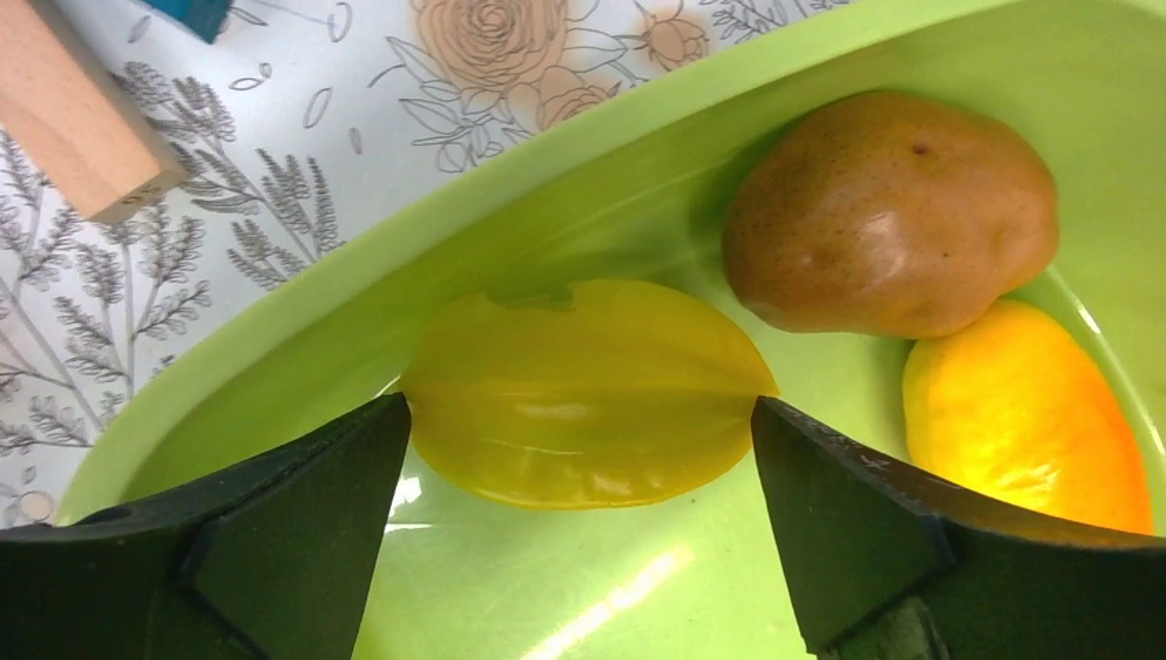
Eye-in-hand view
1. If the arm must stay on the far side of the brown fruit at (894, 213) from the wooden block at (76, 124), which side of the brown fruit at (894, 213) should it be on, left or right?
Right.
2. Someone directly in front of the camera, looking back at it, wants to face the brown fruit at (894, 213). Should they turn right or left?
Left.
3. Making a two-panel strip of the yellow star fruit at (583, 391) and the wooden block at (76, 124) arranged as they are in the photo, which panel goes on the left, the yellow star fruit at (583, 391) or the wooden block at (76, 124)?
The wooden block.
